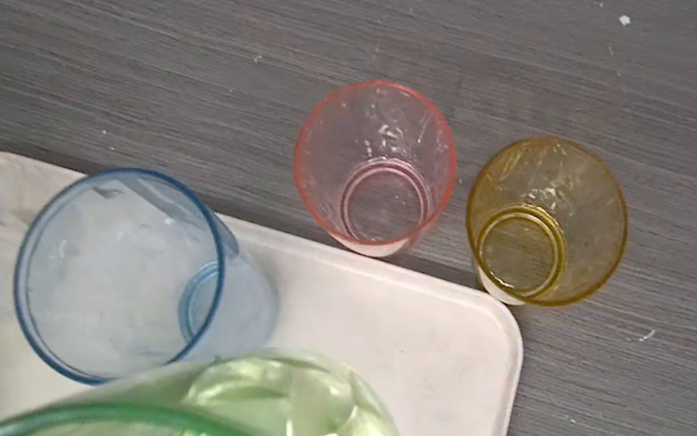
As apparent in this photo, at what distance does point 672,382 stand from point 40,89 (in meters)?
0.45

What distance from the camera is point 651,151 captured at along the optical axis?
36.9 cm

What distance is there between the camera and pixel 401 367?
0.36 metres

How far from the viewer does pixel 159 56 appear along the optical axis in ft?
1.42

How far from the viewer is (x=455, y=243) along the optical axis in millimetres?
375

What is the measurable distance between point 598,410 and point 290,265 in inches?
8.46

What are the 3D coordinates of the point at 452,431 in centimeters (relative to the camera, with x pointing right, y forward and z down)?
(6.6, 34.7, 12.4)

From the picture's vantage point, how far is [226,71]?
423 millimetres

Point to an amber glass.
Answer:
[545, 218]

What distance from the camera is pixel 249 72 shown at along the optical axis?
0.42 m

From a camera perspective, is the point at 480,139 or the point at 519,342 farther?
the point at 480,139

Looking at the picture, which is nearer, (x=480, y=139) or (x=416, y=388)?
(x=416, y=388)

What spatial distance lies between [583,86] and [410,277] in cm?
17.2

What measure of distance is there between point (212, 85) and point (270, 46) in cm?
4.7

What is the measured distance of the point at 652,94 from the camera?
37.5 cm

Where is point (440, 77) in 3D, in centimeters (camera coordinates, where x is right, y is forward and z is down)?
(6.5, 39.8, -8.8)

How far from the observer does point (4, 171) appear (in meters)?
0.41

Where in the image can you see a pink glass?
[373, 165]
